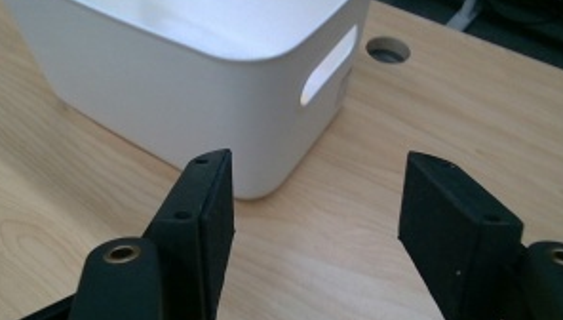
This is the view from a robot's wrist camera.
So how far away from us is the surface at (x=485, y=63) in this picture (m)? Format: JSON -> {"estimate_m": 0.45}
how about the white bin @ (x=196, y=63), is it farther than 0.099m from the camera
Format: JSON -> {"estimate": true}
Which of the surface at (x=141, y=166) and the surface at (x=219, y=117) is the camera farther from? Format: JSON -> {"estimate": "surface at (x=141, y=166)"}
